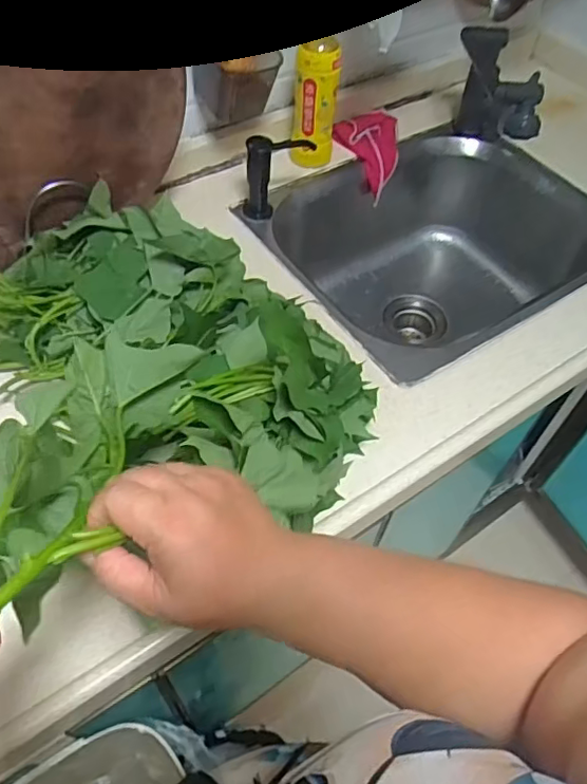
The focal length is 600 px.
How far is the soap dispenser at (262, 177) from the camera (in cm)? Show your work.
Edges: (262, 135), (262, 220)
Real size ~ 12.2 cm
Size in pixels = 220 - 135 = 85 px
Distance = focal length * real size / size in pixels = 600 * 12.2 / 85 = 86.1 cm
